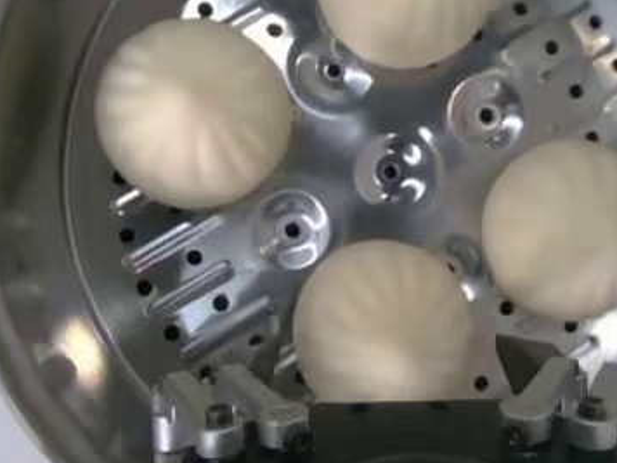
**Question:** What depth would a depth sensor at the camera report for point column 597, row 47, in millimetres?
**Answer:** 248mm.

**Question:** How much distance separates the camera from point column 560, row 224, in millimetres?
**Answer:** 219mm.

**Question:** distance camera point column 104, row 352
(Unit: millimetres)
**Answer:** 245mm.

